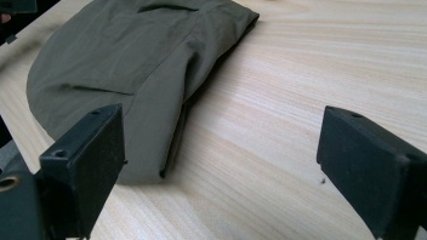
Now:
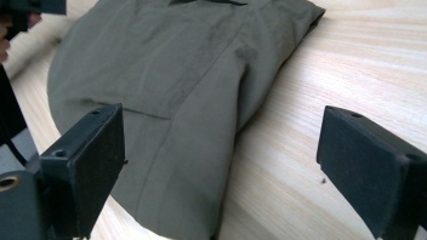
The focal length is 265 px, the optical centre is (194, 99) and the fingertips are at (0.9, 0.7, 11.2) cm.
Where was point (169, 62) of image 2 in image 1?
[135, 54]
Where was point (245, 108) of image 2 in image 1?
[191, 82]
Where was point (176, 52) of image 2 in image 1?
[141, 46]
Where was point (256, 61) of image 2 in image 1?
[204, 50]
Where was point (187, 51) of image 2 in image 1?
[149, 45]
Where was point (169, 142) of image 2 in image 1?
[132, 111]
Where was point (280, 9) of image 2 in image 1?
[224, 12]
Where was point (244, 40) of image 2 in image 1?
[195, 36]
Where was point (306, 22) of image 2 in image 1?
[244, 23]
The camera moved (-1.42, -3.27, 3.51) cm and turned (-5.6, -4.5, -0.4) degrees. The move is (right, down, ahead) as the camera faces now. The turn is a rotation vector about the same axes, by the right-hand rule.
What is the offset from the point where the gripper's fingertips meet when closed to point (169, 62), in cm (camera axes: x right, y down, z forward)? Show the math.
Match in image 1: (135, 54)
Lens distortion: small
With the camera's turn undone = (135, 54) rotated by (5.6, 4.5, 0.4) degrees = (156, 27)
Parallax in y = 27 - 62 = -35 px
Pixels from centre = 27 - 99 = -72 px
Depth = (focal length * move down - pixels from centre * move ahead) / parallax = (265 * (-3.27) - (-72) * 3.51) / (-35) = (-866.55 - (-252.72)) / (-35) = -613.83 / (-35) = 17.5 cm
Right of the camera = (x - centre x) * depth / focal length = (169 - 194) * 17.5 / 265 = -1.7 cm
Down from the camera = (y - centre y) * depth / focal length = (62 - 99) * 17.5 / 265 = -2.4 cm
From the fingertips = (right, down, depth) - fingertips = (-1.7, -2.4, 17.5) - (0.9, 0.7, 11.2) = (-2.6, -3.1, 6.3) cm
Between the fingers? no
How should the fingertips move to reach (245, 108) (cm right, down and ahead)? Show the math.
Match in image 1: (191, 82)
Lens distortion: small
With the camera's turn undone = (191, 82) rotated by (5.6, 4.5, 0.4) degrees = (212, 56)
Parallax in y = 56 - 108 = -52 px
Pixels from centre = 56 - 99 = -43 px
Depth = (focal length * move down - pixels from centre * move ahead) / parallax = (265 * (-3.27) - (-43) * 3.51) / (-52) = (-866.55 - (-150.93)) / (-52) = -715.62 / (-52) = 13.8 cm
Right of the camera = (x - centre x) * depth / focal length = (245 - 194) * 13.8 / 265 = 2.7 cm
Down from the camera = (y - centre y) * depth / focal length = (108 - 99) * 13.8 / 265 = 0.5 cm
From the fingertips = (right, down, depth) - fingertips = (2.7, 0.5, 13.8) - (0.9, 0.7, 11.2) = (1.8, -0.2, 2.6) cm
Between the fingers? no
